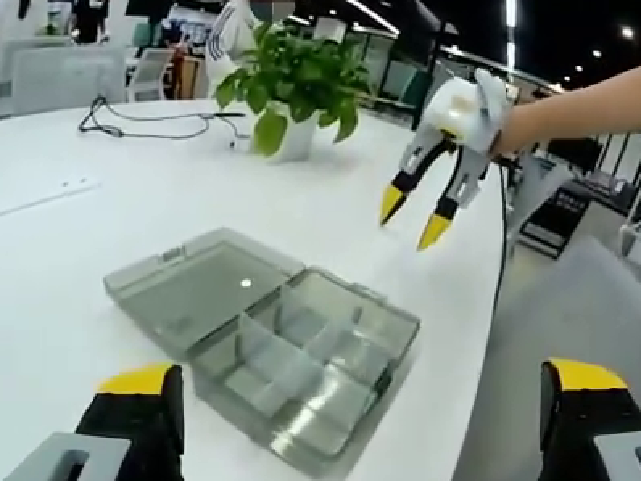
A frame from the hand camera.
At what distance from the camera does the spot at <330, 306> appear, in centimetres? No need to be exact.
32 centimetres.
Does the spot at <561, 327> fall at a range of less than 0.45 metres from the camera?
Yes.
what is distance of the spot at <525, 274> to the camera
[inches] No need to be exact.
82 inches.
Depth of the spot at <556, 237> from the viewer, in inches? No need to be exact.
96 inches.
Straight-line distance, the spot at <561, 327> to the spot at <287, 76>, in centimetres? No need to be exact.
65 centimetres.
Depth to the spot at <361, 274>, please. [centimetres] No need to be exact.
42 centimetres.
